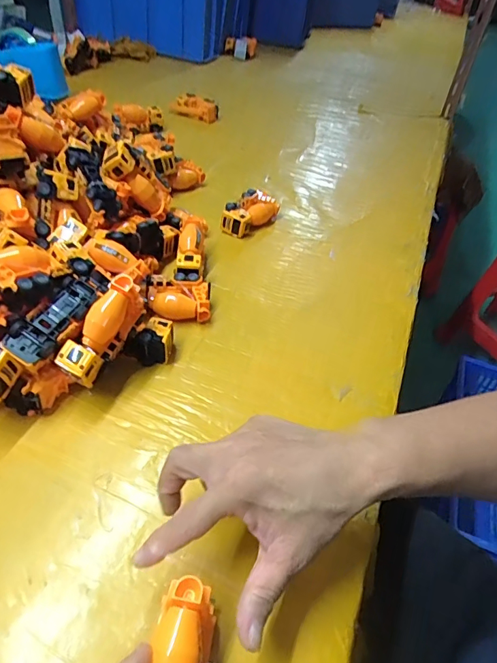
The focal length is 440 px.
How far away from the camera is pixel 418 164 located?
0.906m

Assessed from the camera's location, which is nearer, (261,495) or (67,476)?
(261,495)

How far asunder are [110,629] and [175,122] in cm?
107.2

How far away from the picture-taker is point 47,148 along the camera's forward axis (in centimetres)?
55.3

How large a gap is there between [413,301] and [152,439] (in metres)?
0.394

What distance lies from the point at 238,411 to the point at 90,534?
17.1cm

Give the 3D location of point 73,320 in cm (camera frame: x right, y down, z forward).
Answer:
(-16.6, -1.0, 41.7)

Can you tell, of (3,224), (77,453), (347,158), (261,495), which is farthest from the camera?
(347,158)

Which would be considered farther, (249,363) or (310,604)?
(249,363)

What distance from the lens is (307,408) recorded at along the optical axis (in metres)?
0.458

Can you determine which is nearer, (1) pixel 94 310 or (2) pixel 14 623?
(2) pixel 14 623

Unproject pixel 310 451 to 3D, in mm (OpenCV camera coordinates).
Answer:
(43, 84, 308)

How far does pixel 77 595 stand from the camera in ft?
1.046

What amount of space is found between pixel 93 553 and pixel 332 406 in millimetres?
258

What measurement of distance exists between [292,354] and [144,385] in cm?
16.7

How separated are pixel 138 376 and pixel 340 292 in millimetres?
294

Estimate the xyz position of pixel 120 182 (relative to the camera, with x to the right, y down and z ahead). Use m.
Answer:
(-0.172, -0.200, 0.592)

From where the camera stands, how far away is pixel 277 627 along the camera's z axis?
30.9 cm

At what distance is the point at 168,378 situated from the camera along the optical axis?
1.550ft

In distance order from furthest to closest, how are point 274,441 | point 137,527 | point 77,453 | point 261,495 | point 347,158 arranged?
1. point 347,158
2. point 77,453
3. point 137,527
4. point 274,441
5. point 261,495

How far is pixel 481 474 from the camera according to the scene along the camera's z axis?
1.015 feet

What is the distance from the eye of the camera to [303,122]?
1.064 metres

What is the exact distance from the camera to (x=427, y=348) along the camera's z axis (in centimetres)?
144.4
